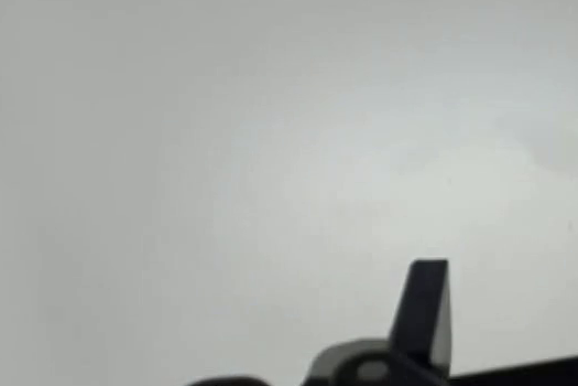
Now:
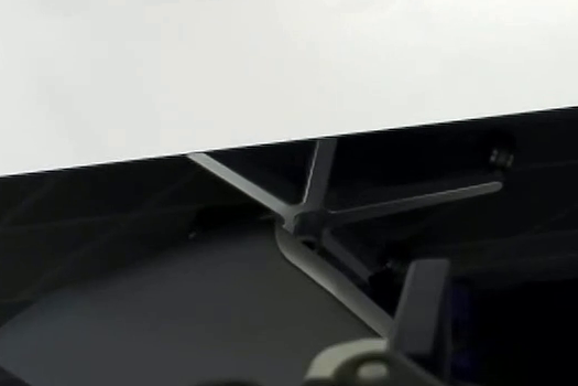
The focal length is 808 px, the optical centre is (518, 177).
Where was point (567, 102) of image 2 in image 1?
hidden
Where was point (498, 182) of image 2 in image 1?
out of view
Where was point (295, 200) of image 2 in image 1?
out of view
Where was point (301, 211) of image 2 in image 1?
out of view
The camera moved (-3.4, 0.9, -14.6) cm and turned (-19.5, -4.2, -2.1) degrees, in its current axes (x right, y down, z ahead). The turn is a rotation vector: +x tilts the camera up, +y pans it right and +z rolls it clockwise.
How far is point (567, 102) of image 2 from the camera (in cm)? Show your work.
Same point in image 1: hidden, so can't triangulate
Estimated depth ≈ 45.8 cm
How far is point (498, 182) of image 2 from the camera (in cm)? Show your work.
Same point in image 1: out of view, so can't triangulate
Estimated depth ≈ 147.8 cm
